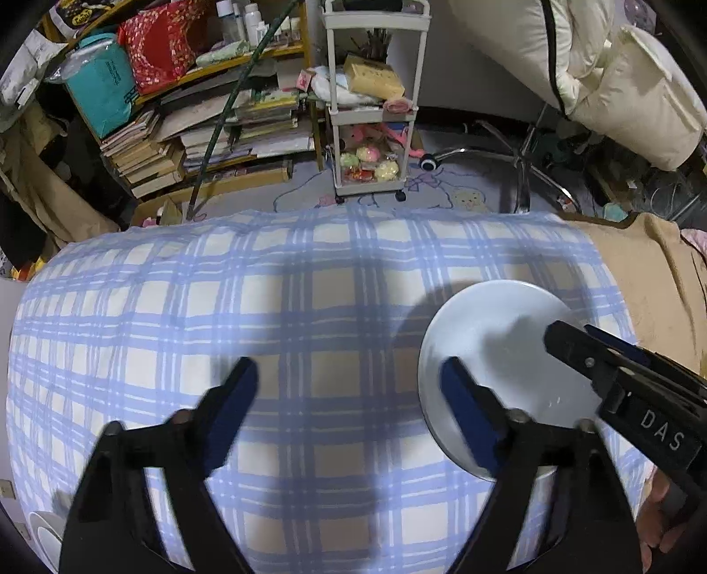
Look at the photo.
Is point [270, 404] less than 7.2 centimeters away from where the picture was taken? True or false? False
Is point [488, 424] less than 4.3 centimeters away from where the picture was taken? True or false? False
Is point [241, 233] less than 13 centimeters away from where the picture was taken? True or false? False
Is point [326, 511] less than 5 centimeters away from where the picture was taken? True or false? False
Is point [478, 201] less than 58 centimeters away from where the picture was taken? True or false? False
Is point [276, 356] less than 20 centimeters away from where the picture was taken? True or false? True
